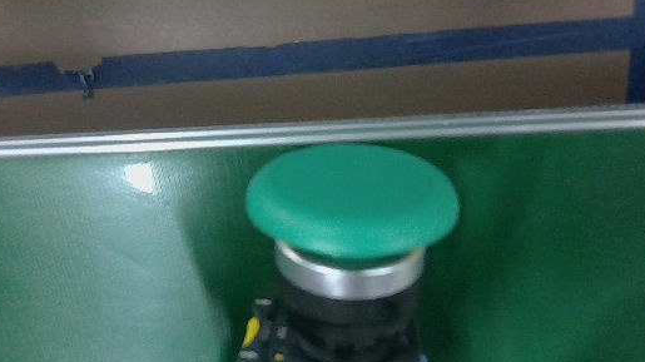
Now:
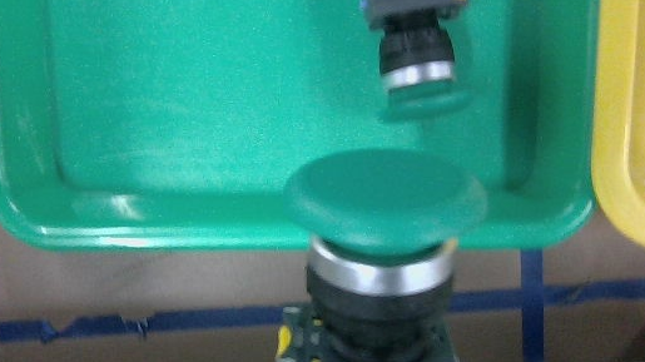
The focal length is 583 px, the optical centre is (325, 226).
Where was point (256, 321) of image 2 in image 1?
[242, 71]
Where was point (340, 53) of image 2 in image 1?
out of view
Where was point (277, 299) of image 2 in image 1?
[273, 40]
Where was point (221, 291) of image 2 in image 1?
[192, 24]
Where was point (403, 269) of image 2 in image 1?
moved
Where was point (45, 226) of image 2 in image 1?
out of view
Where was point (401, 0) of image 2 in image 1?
out of view
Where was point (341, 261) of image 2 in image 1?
moved
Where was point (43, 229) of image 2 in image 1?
out of view
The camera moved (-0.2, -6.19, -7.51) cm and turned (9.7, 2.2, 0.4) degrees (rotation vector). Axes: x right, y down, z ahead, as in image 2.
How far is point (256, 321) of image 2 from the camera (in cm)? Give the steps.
In image 1: (242, 71)
Lens distortion: small
Without the rotation = (242, 71) rotated by (-9.7, -2.2, -0.4) degrees = (221, 173)
Shift in y = 173 - 321 = -148 px
Pixels from centre = 173 - 226 = -53 px
Depth = (focal length · move down - pixels from centre · move ahead) / shift = (583 · (-6.19) - (-53) · (-7.51)) / (-148) = (-3608.77 - 398.03) / (-148) = -4006.8 / (-148) = 27.1 cm
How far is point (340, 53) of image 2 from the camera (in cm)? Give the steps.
In image 1: out of view, so can't triangulate
Depth ≈ 24.9 cm
